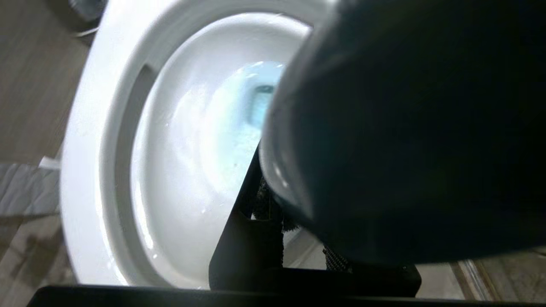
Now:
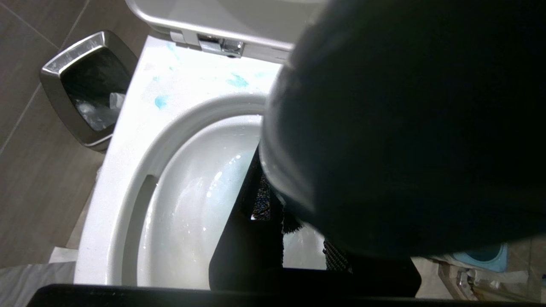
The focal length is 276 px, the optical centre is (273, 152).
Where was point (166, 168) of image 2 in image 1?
[166, 64]
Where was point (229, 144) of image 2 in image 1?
[238, 50]
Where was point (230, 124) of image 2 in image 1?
[243, 23]
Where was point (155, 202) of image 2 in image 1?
[151, 100]
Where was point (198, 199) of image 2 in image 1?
[199, 109]
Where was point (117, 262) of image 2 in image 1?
[108, 153]
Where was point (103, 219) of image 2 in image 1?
[93, 103]
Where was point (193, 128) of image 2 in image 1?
[200, 19]
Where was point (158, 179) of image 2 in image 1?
[157, 75]
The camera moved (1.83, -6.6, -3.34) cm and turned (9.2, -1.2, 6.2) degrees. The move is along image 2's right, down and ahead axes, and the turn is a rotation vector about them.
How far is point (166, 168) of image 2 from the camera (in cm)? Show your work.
Match in image 1: (166, 64)
Lens distortion: small
With the camera's turn undone = (166, 64) rotated by (-9.2, 1.2, -6.2) degrees = (170, 122)
Shift in y = 122 - 168 = -46 px
Pixels from centre = 122 - 152 = -30 px
Depth = (focal length * move down - pixels from centre * move ahead) / shift = (276 * (-6.6) - (-30) * (-3.34)) / (-46) = (-1821.6 - 100.2) / (-46) = -1921.8 / (-46) = 41.8 cm
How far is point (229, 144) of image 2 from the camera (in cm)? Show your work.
Match in image 1: (238, 50)
Lens distortion: small
With the camera's turn undone = (238, 50) rotated by (-9.2, 1.2, -6.2) degrees = (237, 102)
Shift in y = 102 - 144 = -42 px
Pixels from centre = 102 - 152 = -50 px
Depth = (focal length * move down - pixels from centre * move ahead) / shift = (276 * (-6.6) - (-50) * (-3.34)) / (-42) = (-1821.6 - 167) / (-42) = -1988.6 / (-42) = 47.3 cm
